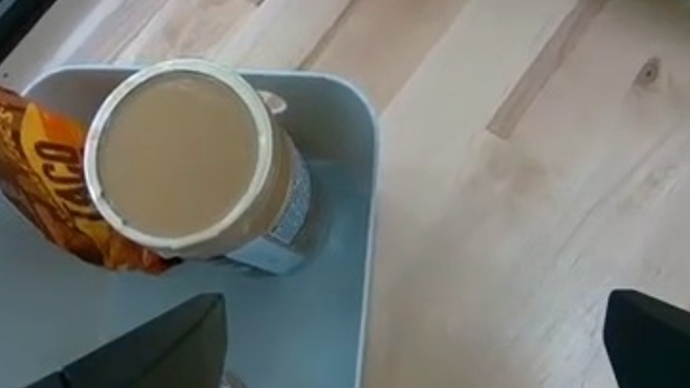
<question>Which sideways nudge to the tan lid at (184, 161) is the risky one with the orange packet at (31, 163) nearby, left or right from the camera's view?
(a) right
(b) left</question>
<answer>b</answer>
<question>Is nudging the tan lid at (184, 161) to the right in the camera frame the way to close the gap between it and the gripper?
(a) yes
(b) no</question>
<answer>a</answer>
